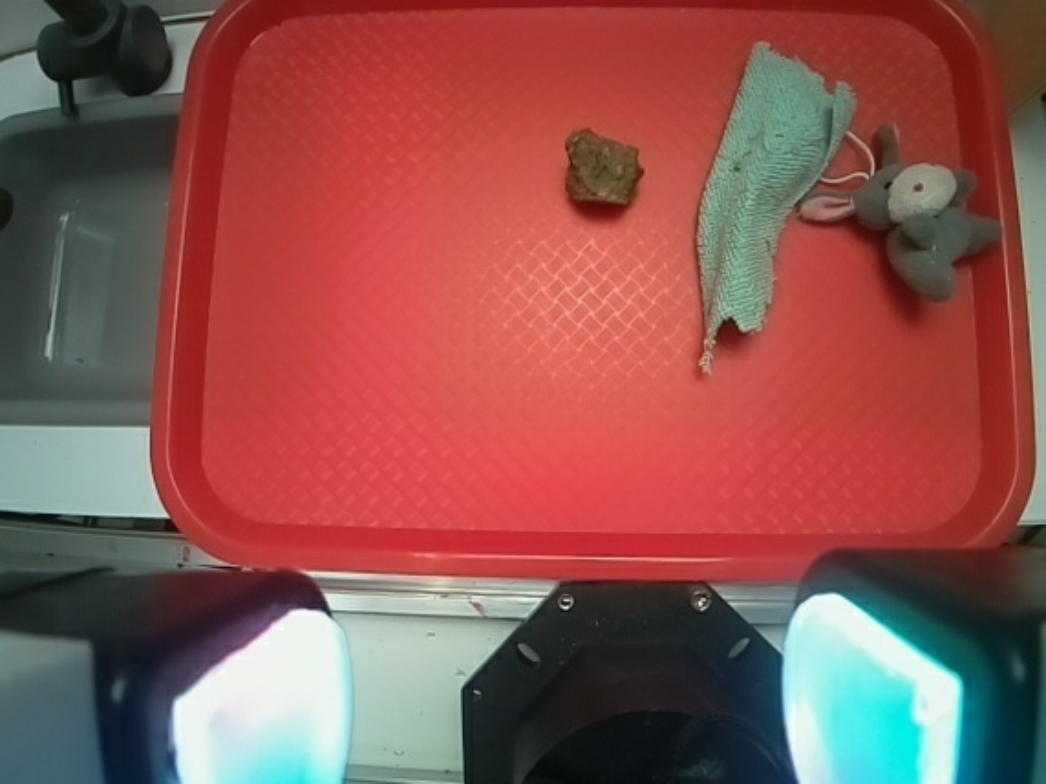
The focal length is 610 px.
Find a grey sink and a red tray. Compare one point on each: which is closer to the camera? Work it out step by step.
Grey sink: pixel (72, 293), depth ≈ 30.8 cm
Red tray: pixel (540, 512), depth ≈ 27.5 cm
Compare the depths: 27.5 < 30.8
Closer: red tray
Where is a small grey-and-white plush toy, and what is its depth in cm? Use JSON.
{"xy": [918, 223], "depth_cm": 24.6}
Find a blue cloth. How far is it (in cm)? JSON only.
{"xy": [765, 181], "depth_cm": 25.9}
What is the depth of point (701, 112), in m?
0.288
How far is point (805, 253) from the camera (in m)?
0.280
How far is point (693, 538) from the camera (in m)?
0.269
